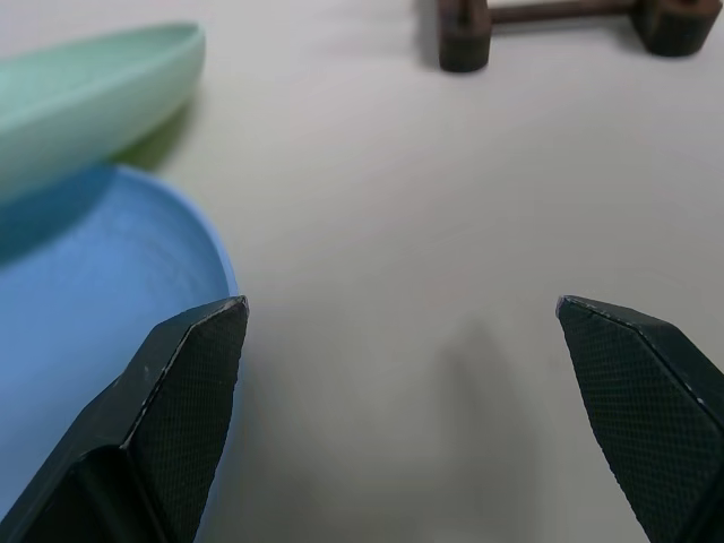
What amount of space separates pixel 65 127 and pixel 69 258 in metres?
0.050

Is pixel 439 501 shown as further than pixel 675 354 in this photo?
Yes

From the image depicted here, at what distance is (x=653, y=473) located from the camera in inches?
2.70

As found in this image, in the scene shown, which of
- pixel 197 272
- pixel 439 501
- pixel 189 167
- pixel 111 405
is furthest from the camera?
pixel 189 167

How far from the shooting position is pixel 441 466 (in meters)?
0.105

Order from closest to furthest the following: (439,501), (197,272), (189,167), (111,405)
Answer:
1. (111,405)
2. (439,501)
3. (197,272)
4. (189,167)

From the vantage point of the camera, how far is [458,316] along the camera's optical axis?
5.17 inches

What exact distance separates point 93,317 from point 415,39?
20.1cm

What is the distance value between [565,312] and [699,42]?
0.180 metres

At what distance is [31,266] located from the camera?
0.159 meters

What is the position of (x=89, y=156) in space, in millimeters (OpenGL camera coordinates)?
(-90, 39, -145)

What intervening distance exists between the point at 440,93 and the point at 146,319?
0.155 m

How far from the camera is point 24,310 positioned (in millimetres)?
148

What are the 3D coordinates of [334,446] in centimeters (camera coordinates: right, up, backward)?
(-0.7, -4.3, -11.2)

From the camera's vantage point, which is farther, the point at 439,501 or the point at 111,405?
the point at 439,501

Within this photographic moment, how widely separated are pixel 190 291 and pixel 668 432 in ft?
0.404

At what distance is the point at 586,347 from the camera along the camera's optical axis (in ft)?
0.293

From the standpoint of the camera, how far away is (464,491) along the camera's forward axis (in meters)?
0.100

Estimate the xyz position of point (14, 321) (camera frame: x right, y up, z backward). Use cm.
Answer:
(-11.5, -1.6, -14.6)

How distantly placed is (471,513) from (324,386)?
48 mm

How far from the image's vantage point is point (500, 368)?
0.389 ft

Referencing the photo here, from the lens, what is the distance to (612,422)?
0.265ft

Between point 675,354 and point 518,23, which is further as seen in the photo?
point 518,23
